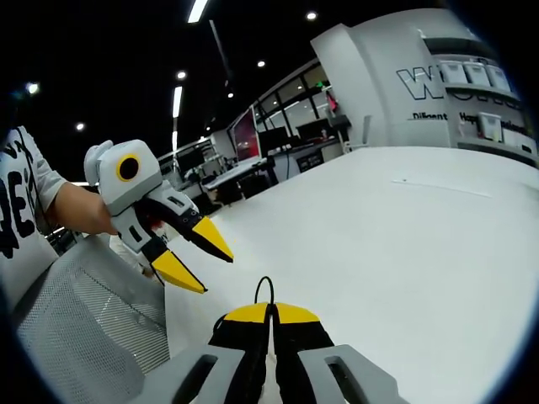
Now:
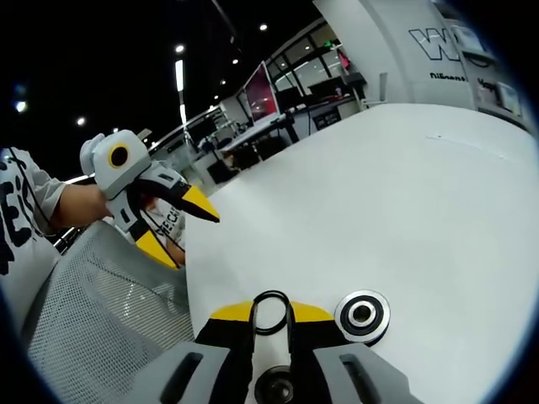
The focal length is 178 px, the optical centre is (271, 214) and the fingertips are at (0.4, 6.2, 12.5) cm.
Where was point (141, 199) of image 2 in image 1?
[147, 220]
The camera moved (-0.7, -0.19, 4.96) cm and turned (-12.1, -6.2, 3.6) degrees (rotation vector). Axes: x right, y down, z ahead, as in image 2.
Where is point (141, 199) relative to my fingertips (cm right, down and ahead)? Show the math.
Same point in image 1: (147, 220)
Lens distortion: too large to triangulate
Estimated depth ≈ 20.7 cm
Right of the camera ≈ -18.6 cm
Down from the camera ≈ -2.2 cm
From the fingertips = (right, down, depth) − fingertips = (-18.6, -2.2, 20.7) − (0.4, 6.2, 12.5) = (-19.0, -8.4, 8.2) cm
Would closing now pinch that exact spot? no
